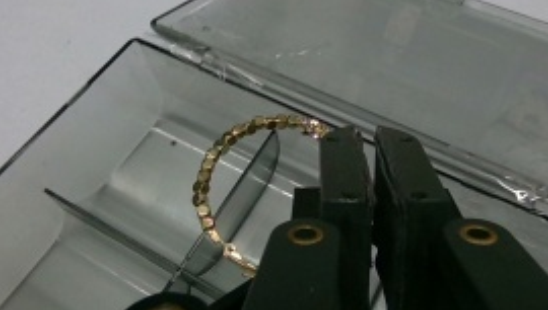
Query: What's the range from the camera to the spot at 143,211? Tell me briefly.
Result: The depth is 0.185m.
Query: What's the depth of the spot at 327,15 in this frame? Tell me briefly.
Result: Close to 0.221m.
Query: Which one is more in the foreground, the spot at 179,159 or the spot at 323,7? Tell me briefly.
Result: That's the spot at 179,159.
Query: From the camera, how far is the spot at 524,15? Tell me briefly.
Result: 0.214m.
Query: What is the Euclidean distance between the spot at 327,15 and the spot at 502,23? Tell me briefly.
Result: Looks like 0.090m.
